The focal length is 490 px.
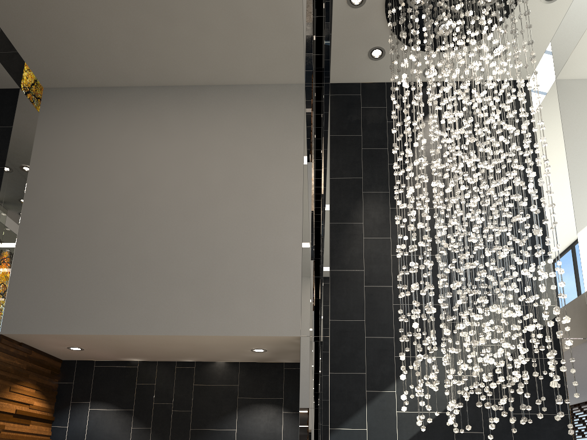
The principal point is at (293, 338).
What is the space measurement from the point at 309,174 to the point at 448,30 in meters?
2.03

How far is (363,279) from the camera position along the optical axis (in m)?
5.25

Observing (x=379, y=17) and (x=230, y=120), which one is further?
(x=230, y=120)

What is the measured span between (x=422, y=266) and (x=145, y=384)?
401 cm

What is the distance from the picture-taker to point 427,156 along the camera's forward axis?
18.3ft

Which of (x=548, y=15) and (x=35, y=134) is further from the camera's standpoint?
(x=35, y=134)

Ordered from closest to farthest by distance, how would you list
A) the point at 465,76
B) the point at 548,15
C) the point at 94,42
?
the point at 548,15 → the point at 94,42 → the point at 465,76

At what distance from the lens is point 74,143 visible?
584cm

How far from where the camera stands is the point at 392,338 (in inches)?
199

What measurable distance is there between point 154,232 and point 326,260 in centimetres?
194

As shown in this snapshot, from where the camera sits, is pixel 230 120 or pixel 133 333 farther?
pixel 230 120

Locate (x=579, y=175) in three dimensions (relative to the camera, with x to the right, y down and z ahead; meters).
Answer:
(3.15, -1.80, 5.44)

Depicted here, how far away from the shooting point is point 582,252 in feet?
17.1

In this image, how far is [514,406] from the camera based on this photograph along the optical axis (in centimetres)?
484

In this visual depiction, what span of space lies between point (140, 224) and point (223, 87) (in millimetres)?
2005

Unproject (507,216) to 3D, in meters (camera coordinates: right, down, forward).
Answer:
(1.64, -0.94, 3.79)

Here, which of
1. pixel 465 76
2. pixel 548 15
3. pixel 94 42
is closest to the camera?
pixel 548 15

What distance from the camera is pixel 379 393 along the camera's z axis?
194 inches

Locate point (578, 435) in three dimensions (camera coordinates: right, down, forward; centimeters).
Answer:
(273, 93, 474)

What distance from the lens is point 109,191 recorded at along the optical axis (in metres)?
5.66

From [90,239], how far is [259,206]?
1914mm

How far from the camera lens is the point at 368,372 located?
4986 millimetres

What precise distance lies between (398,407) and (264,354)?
1813mm
